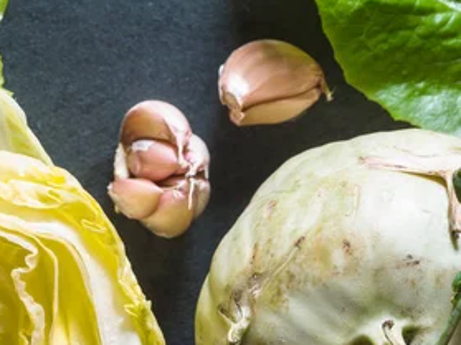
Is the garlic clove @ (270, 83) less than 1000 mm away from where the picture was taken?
yep
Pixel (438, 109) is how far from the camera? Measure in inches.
That's 21.2 in.
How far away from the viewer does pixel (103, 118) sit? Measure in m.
I'd say 0.561 m.
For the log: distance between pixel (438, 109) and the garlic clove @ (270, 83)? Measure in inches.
Just about 2.1 in.
